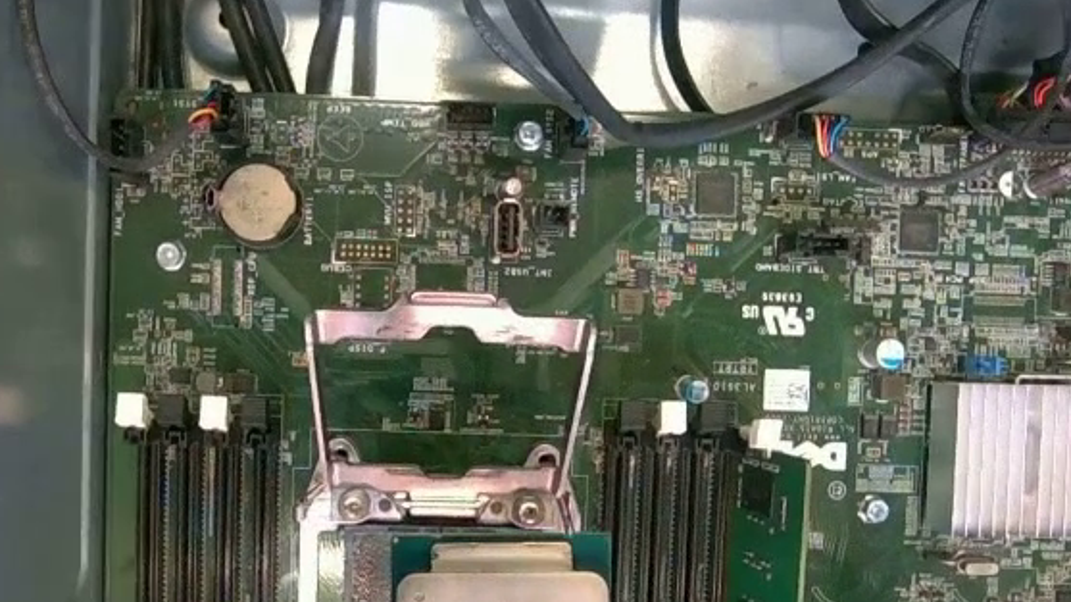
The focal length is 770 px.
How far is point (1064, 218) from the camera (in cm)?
21.1
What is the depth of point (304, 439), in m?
0.206
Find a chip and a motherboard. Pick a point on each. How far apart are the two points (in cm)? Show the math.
Chip: at (716, 191), depth ≈ 20.7 cm
Motherboard: at (793, 316), depth ≈ 21.0 cm
Difference in the image plane ≈ 4.0 cm
Depth difference = 21.0 - 20.7 = 0.3 cm
Distance = √(difference in the image plane² + depth difference²) = √(4.0² + 0.3²) = 4.0 cm
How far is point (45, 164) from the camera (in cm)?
17.3
